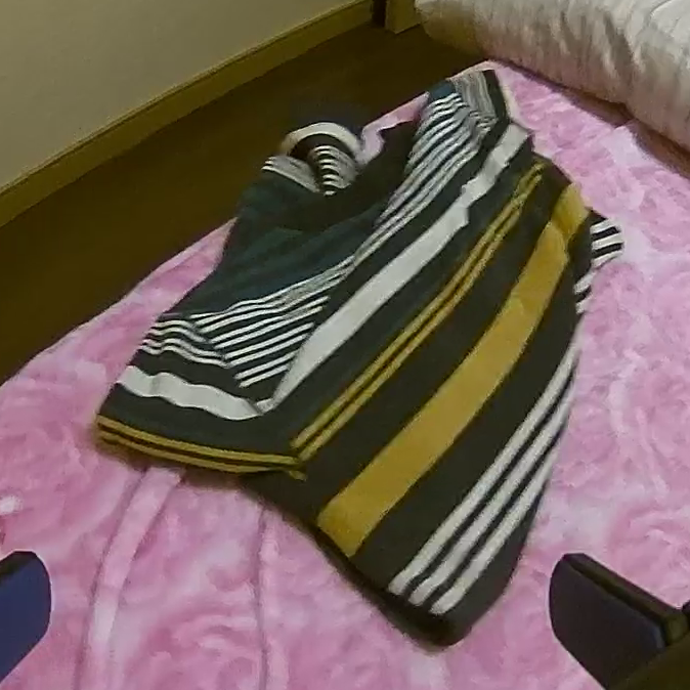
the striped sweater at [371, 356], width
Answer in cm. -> Close to 29.7 cm.
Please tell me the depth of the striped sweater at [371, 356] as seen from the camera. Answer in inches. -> Looks like 20.3 in.
